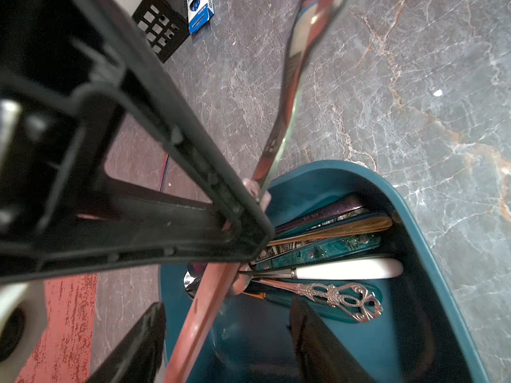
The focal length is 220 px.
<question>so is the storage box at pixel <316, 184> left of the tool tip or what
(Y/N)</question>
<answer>N.</answer>
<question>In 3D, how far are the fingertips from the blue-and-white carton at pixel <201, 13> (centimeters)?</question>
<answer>~42.6 centimeters.</answer>
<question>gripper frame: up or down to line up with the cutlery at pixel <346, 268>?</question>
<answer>Down.</answer>
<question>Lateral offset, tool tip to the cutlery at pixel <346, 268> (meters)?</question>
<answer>Right 0.096 meters.</answer>
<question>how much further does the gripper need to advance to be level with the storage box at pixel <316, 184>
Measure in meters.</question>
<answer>~0.104 meters.</answer>
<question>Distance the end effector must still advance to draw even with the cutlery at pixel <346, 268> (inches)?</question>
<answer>~2.7 inches.</answer>
